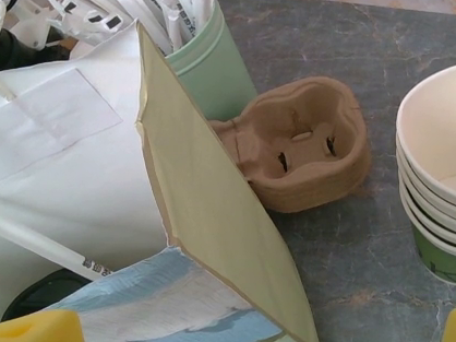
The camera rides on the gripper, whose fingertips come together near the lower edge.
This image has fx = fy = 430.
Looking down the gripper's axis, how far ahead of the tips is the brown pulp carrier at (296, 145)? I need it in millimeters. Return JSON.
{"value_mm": 299}

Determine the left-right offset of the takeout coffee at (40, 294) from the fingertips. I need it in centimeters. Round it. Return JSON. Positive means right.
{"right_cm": -15}

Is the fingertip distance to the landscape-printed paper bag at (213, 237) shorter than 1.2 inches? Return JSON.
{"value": false}

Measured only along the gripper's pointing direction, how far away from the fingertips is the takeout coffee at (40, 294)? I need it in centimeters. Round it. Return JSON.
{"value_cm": 15}

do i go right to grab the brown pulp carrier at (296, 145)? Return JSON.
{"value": true}

